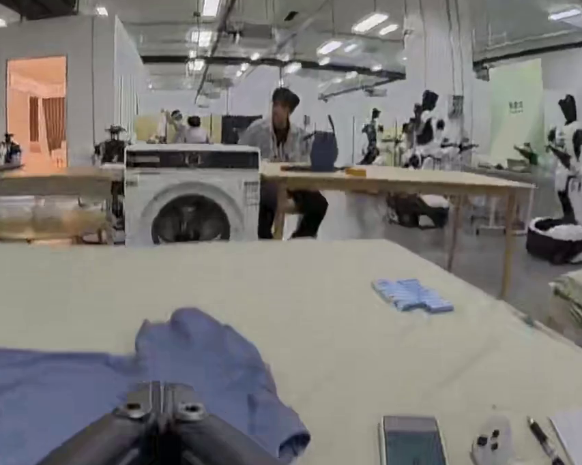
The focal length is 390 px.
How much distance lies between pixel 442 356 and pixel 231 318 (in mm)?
383

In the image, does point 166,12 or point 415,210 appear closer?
point 415,210

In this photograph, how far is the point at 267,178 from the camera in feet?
5.62

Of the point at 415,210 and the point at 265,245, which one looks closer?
the point at 265,245

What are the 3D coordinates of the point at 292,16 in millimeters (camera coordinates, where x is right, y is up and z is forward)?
(344, 5308, 8815)

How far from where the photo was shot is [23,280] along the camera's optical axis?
71.9 cm

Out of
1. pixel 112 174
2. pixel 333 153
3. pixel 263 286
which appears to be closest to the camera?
pixel 263 286

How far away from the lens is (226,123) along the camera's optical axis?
821.6 cm

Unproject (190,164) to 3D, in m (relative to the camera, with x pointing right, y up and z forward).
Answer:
(-0.416, 0.286, 1.571)

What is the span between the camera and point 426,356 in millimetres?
629

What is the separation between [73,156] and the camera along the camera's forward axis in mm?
5644

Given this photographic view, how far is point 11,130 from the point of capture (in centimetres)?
523.9

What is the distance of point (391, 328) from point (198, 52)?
30.280ft

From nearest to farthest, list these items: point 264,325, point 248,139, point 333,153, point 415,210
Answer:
1. point 264,325
2. point 333,153
3. point 248,139
4. point 415,210

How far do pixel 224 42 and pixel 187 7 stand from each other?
1304 millimetres

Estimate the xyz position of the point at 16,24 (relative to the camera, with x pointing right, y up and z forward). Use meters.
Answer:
(-4.405, 3.656, 4.773)

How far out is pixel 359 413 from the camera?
0.47 m

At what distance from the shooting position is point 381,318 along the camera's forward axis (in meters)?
0.76

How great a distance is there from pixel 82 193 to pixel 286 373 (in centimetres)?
146.0

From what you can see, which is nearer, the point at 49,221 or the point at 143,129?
the point at 49,221

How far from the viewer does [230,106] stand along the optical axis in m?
8.67

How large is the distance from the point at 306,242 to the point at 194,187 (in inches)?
23.92

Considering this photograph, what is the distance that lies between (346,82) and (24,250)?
362.65 inches
